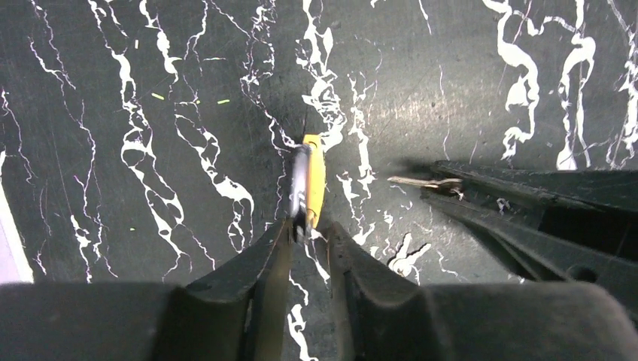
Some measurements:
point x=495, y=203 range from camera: 236 mm
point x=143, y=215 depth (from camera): 249 mm
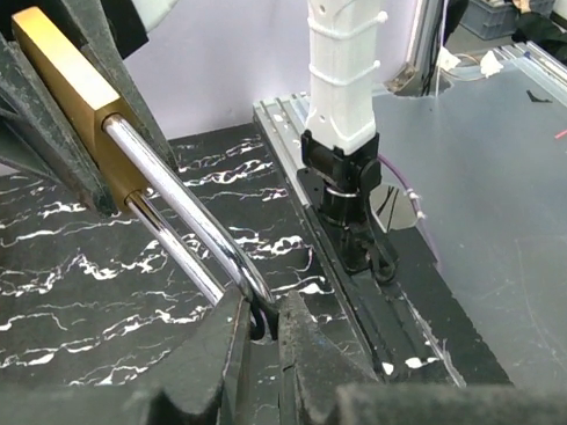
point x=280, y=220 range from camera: 680 mm
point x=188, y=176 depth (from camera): 746 mm
